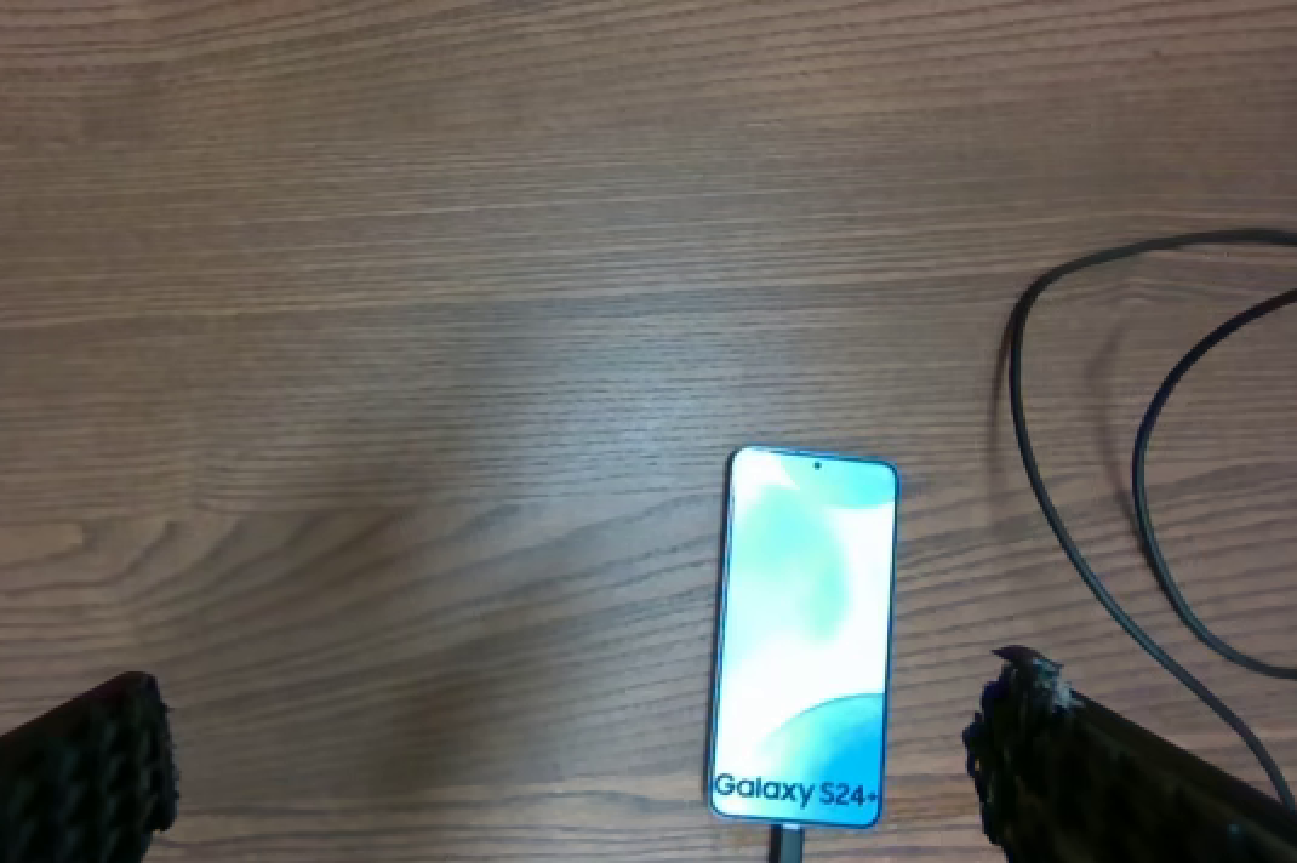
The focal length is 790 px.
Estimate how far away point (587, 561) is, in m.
0.348
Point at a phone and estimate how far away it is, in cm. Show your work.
Location: (803, 650)
Edge pixels: (793, 821), (816, 454)
Size in pixels = sqrt((816 - 793)**2 + (821 - 454)**2) = 368 px
Real size ~ 15.7 cm
Distance = focal length * real size / size in pixels = 790 * 15.7 / 368 = 33.7 cm
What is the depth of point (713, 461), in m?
0.355
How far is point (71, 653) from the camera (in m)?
0.333
